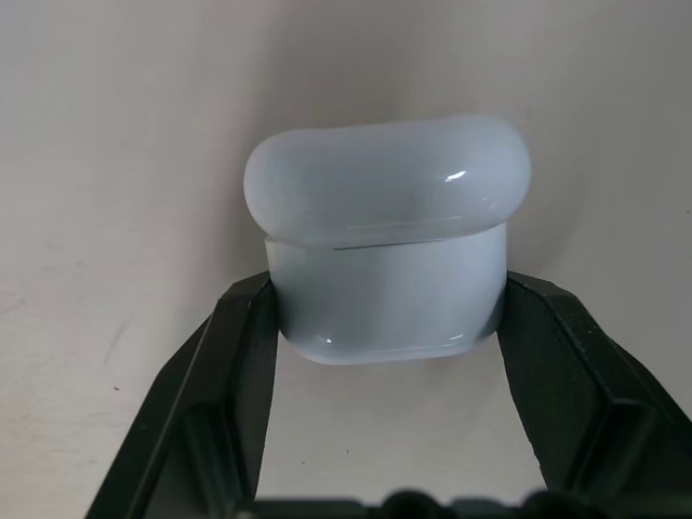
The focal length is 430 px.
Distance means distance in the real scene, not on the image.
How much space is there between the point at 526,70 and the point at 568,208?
32 millimetres

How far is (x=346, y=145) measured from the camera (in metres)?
0.075

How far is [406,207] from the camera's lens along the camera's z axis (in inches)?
2.95

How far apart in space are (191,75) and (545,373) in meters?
0.093

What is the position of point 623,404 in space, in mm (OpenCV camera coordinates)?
(40, 21, 61)

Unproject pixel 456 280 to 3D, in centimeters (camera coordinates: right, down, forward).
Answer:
(2.1, 0.4, 8.2)

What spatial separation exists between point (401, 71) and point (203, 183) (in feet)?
0.164

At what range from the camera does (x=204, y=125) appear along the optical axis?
9.3 cm

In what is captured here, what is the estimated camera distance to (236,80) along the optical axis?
3.60 inches

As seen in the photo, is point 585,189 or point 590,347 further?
point 585,189

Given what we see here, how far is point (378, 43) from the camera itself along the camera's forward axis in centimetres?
9.0

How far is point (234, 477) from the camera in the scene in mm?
67

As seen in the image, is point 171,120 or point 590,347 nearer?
point 590,347

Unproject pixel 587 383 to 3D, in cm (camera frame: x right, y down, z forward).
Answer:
(3.7, 1.9, 6.4)

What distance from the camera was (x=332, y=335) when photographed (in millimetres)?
86

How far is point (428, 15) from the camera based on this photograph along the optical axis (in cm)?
8.9

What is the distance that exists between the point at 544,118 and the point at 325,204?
0.180 ft

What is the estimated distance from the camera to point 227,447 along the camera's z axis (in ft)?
0.211

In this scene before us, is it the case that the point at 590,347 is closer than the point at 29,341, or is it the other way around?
the point at 590,347

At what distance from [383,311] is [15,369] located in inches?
3.86
